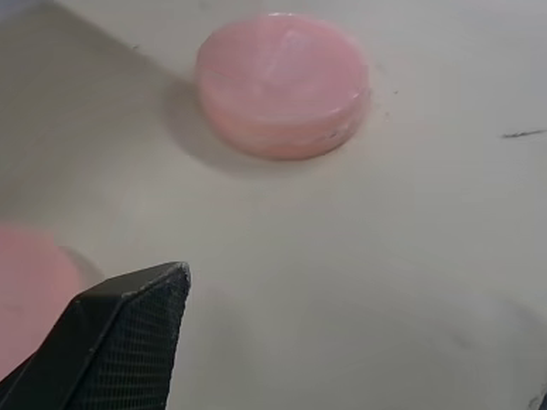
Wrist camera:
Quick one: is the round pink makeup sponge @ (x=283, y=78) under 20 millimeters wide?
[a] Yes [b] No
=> b
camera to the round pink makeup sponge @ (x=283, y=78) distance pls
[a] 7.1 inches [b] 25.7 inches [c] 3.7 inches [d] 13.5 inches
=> a
